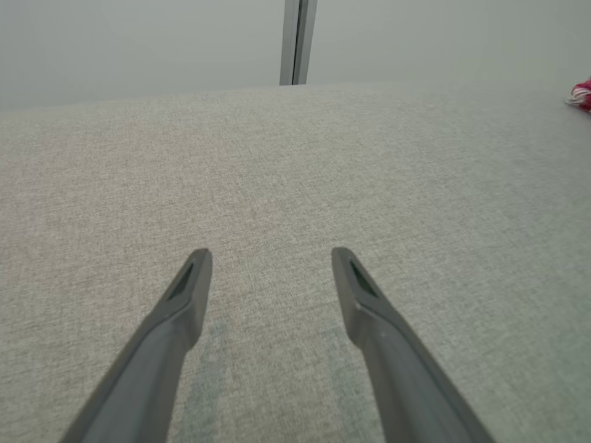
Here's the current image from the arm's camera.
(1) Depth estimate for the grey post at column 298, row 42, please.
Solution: It's about 57.7 cm away.
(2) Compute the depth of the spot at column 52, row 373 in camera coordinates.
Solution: Maybe 10.8 cm.
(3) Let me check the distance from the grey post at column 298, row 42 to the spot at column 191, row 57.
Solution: Just about 20.8 cm.
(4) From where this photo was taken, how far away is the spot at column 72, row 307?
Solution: The depth is 12.5 cm.
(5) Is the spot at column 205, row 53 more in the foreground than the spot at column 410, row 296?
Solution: No
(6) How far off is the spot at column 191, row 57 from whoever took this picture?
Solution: Maybe 51.3 cm.
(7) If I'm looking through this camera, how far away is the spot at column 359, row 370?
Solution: About 12.2 cm.
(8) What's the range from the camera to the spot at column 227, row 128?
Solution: 24.5 cm.
